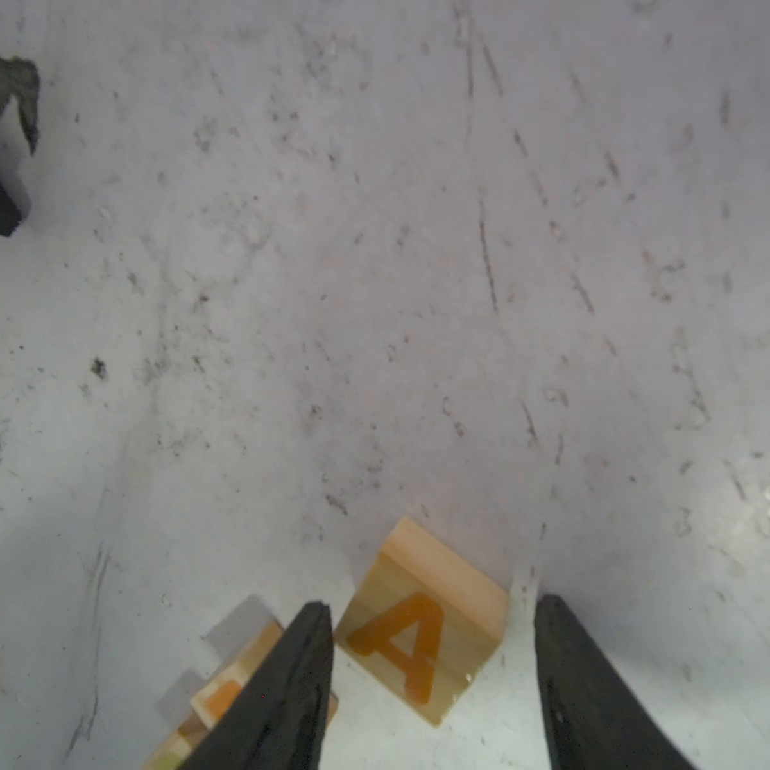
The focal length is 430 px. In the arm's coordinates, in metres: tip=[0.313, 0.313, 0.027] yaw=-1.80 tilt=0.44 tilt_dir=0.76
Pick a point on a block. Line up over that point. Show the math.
Block: pixel (421, 627)
Going straight down, the gripper lands at: (431, 622)
Error right in the image ≈ -0.001 m
Error up in the image ≈ 0.001 m
Image right, in the arm's axes = (cos(yaw), sin(yaw)) = (cos(-1.80), sin(-1.80)) = (-0.227, -0.974)
Image up, in the arm's axes = (-sin(yaw), cos(yaw)) = (0.974, -0.227)
Move = error right × image right + error up × image up = -0.001 × (-0.227, -0.974) + 0.001 × (0.974, -0.227) = (0.001, 0.001) m
New position = tip + move = (0.313, 0.313) + (0.001, 0.001) = (0.314, 0.314) m
Distance to move = √(0.001² + 0.001²) = 0.001 m
Lined up before moving (within 0.02 m)? 0.001 < 0.02, so yes
